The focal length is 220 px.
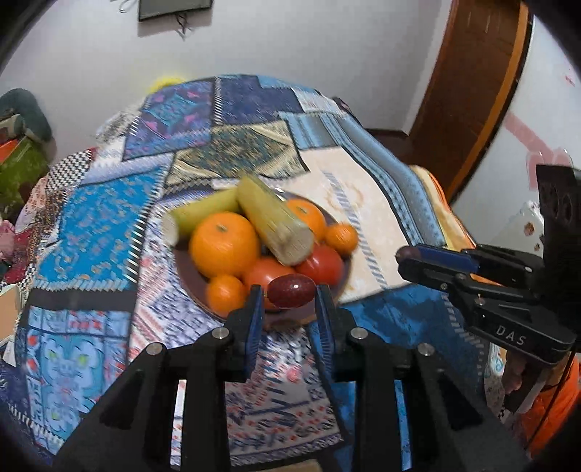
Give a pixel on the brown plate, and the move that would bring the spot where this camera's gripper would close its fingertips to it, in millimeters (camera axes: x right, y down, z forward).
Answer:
[336,283], offset (43, 11, 73)

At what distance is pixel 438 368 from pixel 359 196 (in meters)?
0.282

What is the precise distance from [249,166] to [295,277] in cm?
27.8

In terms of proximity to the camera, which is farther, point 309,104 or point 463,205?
point 463,205

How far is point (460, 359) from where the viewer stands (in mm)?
173

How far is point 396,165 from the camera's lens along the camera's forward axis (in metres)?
0.353

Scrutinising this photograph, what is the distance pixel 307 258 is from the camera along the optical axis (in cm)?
19.6

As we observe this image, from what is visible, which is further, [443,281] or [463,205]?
[463,205]

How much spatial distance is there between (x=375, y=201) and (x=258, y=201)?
0.184 m

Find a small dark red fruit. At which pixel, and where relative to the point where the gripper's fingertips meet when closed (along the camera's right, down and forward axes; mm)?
[292, 286], offset (1, -7, -13)

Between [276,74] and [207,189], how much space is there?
50.80 inches

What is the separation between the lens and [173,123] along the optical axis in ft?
1.307

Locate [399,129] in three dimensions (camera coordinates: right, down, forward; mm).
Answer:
(1132, -1100, 1944)

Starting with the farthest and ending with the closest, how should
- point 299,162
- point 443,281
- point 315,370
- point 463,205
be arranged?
point 463,205, point 299,162, point 315,370, point 443,281

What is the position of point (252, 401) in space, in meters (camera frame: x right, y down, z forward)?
(-0.030, 0.130, 0.136)

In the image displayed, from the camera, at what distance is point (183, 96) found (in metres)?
0.426

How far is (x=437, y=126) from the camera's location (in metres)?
1.549

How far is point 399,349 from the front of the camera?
0.069 meters

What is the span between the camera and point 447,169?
1.583m

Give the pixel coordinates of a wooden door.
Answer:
[479,72]
